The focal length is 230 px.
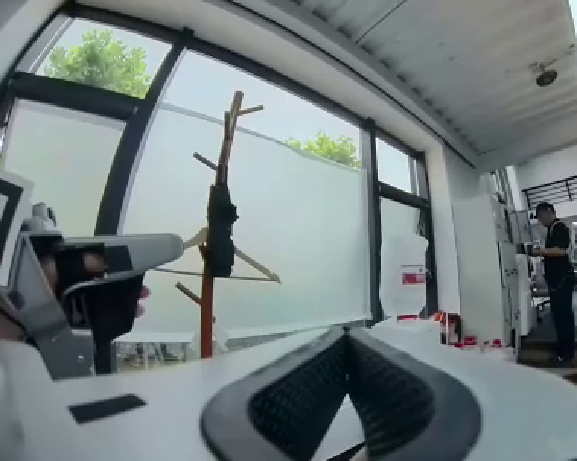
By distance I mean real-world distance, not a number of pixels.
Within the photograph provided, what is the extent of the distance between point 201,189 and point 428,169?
2369 mm

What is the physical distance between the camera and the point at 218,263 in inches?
23.74

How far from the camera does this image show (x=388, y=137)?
6.996ft

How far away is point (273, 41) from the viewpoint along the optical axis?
1.326m

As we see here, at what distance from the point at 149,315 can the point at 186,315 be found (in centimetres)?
17.8

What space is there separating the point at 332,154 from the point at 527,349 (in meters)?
3.106

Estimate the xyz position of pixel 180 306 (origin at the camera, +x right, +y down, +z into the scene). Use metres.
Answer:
(-0.554, 0.381, 1.142)

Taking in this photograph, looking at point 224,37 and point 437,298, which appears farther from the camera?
point 437,298

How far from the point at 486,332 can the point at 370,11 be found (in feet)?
9.399

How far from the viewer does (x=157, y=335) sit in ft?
3.500

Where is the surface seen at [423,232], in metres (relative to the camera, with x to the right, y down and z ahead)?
(1.457, 0.030, 2.204)

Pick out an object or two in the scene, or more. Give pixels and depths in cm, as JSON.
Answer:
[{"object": "whole stand", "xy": [221, 221], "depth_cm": 62.3}]

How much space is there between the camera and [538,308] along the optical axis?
7.767 feet

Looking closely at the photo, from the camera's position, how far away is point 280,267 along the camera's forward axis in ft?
4.759

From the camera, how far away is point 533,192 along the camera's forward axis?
2.652 m

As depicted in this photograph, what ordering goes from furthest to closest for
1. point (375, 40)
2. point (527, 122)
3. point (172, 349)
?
point (527, 122), point (375, 40), point (172, 349)

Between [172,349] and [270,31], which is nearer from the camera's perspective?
[172,349]

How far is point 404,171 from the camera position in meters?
2.314
